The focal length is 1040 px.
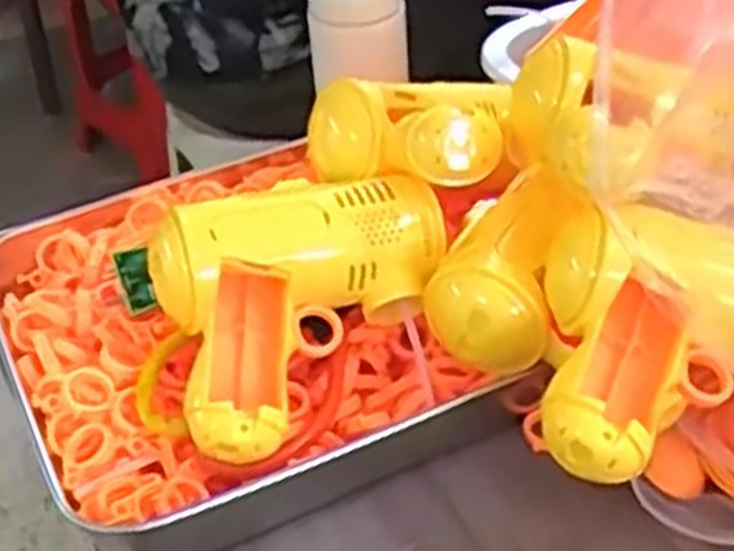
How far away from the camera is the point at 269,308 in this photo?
461 mm

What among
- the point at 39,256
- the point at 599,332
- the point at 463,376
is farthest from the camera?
the point at 39,256

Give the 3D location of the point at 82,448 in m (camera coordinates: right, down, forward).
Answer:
(-0.126, 0.077, 0.463)

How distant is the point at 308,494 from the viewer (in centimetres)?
48.2

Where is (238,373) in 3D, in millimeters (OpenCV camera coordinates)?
(-57, 43, 459)

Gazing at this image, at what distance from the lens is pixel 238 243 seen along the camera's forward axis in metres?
0.456

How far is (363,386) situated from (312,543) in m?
0.077

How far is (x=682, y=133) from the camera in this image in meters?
0.448

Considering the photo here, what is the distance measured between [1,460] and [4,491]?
0.055m

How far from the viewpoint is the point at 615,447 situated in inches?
14.82

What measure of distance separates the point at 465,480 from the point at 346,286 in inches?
4.30

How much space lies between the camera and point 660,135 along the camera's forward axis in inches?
17.39

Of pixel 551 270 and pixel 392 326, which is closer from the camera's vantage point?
pixel 551 270

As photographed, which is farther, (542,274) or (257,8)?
(257,8)

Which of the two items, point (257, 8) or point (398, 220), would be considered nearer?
point (398, 220)

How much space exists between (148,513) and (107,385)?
0.247ft

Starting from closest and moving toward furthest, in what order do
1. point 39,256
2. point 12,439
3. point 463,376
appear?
point 463,376 < point 39,256 < point 12,439

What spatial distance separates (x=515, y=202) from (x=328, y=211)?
0.287 feet

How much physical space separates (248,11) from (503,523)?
32.12 inches

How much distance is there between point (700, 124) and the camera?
1.477ft

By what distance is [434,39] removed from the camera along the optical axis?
1.163 m

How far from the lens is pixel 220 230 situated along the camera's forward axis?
453mm

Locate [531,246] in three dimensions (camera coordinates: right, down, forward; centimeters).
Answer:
(7.2, -1.3, 45.4)
